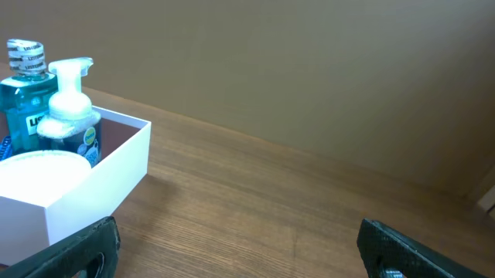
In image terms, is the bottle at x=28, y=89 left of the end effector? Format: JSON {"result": true}
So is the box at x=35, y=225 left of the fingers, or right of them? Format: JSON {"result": "left"}
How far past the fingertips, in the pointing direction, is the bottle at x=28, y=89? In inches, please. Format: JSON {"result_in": 8.0}
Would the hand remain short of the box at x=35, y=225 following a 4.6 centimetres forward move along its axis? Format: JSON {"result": true}
